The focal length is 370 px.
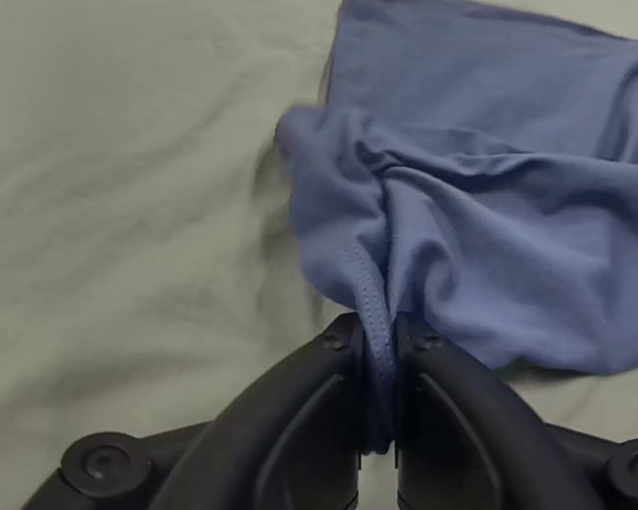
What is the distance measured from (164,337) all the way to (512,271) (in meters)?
0.146

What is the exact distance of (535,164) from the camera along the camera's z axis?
6.34 inches

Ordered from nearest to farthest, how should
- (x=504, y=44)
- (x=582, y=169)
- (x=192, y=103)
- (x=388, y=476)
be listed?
(x=388, y=476) → (x=582, y=169) → (x=192, y=103) → (x=504, y=44)

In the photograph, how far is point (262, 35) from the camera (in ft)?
0.802

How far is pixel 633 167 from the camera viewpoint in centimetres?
15.1

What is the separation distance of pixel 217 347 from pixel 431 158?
0.412ft

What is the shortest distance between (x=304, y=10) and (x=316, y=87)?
11.1 centimetres

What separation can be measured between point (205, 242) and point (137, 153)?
75 millimetres

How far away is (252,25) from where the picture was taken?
252 mm

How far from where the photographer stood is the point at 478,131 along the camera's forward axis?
0.190 m

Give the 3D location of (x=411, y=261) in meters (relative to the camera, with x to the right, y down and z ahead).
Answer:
(0.032, 0.003, 0.128)

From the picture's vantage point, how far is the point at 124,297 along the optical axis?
154 mm

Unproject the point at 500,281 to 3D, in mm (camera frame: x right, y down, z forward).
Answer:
(75, 14, 144)

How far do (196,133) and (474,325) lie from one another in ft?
0.565

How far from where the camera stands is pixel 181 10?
0.881 ft

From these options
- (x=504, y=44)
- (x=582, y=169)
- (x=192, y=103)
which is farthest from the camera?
(x=504, y=44)

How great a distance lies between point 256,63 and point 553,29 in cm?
28.4

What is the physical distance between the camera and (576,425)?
4.89 inches

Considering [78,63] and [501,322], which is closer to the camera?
[501,322]

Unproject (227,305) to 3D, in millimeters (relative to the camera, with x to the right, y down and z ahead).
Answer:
(-38, 22, 154)

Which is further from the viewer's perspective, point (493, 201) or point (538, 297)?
point (493, 201)

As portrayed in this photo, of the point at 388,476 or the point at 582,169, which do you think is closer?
the point at 388,476

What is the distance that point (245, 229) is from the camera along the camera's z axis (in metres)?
0.170
